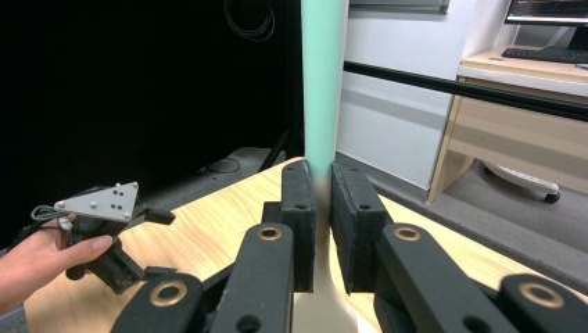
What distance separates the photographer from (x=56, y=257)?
32.7cm

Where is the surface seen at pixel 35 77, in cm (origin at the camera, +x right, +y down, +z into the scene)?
(-89.8, -31.0, 104.2)

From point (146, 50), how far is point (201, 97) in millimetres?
339

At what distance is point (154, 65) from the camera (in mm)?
1301

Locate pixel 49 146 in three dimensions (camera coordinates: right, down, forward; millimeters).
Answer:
(-941, -76, 1152)

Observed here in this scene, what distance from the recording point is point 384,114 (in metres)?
1.639

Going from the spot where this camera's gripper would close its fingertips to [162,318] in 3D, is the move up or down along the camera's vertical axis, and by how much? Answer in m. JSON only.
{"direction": "down", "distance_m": 0.018}

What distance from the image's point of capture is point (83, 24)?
1.075 metres

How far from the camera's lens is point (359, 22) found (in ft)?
5.067

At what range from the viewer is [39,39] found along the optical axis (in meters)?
1.011

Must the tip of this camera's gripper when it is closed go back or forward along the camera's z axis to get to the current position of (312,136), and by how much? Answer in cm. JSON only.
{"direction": "back", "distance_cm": 1.8}

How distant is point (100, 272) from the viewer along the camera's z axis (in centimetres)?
35.5

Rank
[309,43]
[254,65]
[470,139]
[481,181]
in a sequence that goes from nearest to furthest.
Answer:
[309,43] → [470,139] → [254,65] → [481,181]

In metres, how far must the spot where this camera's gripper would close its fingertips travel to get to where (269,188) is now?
0.572

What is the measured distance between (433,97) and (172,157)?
1.312 m

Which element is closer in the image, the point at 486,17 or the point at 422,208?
the point at 486,17

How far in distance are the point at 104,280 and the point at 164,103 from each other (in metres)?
1.189

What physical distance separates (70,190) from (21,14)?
26.22 inches

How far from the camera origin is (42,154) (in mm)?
1149

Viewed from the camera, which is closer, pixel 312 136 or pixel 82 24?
pixel 312 136

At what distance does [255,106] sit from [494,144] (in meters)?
1.229

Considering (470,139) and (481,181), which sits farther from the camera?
(481,181)

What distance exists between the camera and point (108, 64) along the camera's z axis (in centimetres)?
118.0

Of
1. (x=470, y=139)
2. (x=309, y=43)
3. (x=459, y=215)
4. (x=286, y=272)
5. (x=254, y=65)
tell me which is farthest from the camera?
(x=254, y=65)

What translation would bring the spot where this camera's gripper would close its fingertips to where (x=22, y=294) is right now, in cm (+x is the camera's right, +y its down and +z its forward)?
(-29.5, 13.0, 20.5)

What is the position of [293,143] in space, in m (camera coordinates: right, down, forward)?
(-0.001, -0.128, 1.729)

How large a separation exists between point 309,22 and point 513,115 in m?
1.464
